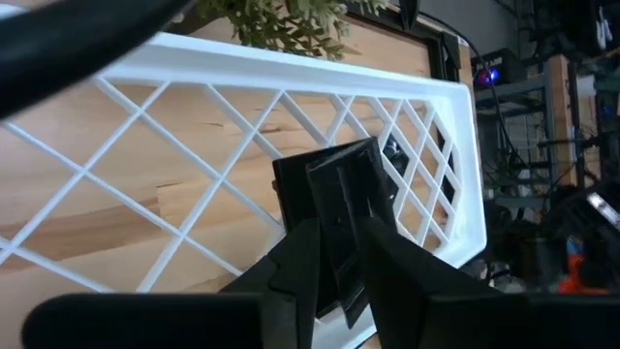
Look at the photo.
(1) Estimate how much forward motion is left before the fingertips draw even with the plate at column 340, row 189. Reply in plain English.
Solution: Looking down the gripper's axis, the fingertips are behind the plate at column 340, row 189 by 1.1 in.
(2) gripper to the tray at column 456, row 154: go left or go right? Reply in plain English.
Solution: For alignment with the tray at column 456, row 154, the direction of travel is right.
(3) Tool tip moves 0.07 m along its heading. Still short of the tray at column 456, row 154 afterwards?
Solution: yes
